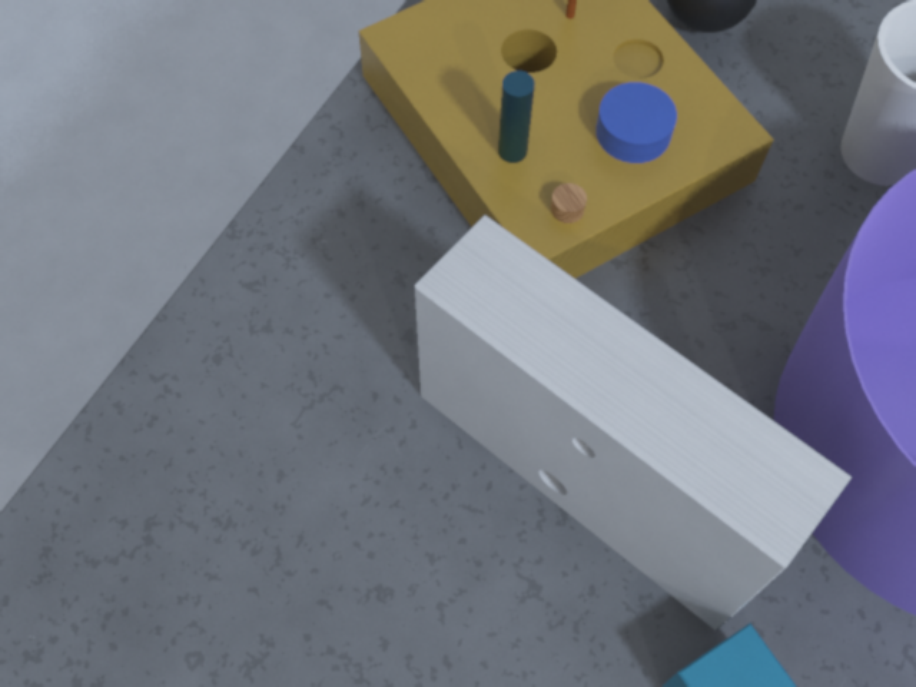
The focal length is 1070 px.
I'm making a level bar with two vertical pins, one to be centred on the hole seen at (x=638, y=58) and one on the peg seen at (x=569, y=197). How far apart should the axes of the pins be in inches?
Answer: 4 inches
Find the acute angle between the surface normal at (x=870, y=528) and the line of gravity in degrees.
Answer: 88°
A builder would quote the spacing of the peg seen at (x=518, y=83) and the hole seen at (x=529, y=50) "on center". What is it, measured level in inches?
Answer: 3 inches
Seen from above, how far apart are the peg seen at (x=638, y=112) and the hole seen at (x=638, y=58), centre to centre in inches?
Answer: 2 inches
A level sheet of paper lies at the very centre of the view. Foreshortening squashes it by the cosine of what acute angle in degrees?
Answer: 26°
